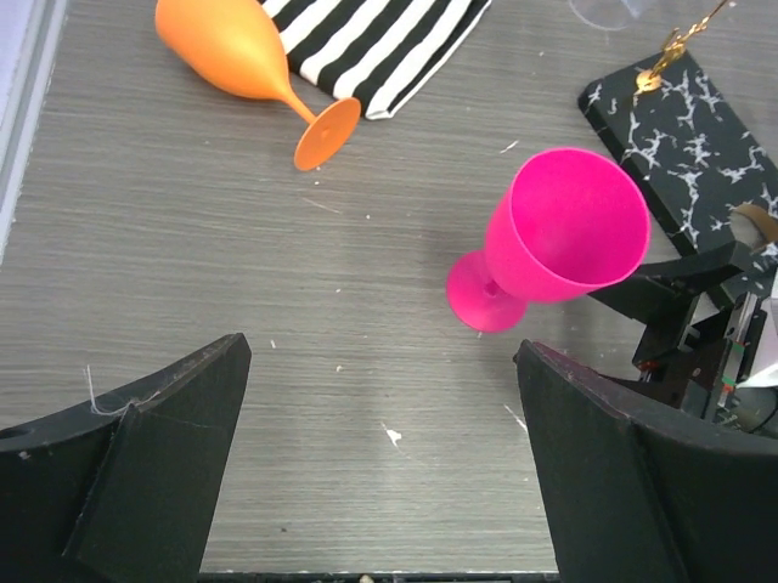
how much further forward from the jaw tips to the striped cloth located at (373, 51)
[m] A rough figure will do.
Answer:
0.39 meters
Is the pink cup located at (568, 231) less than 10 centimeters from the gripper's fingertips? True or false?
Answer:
false
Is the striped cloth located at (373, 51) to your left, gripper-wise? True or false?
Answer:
true
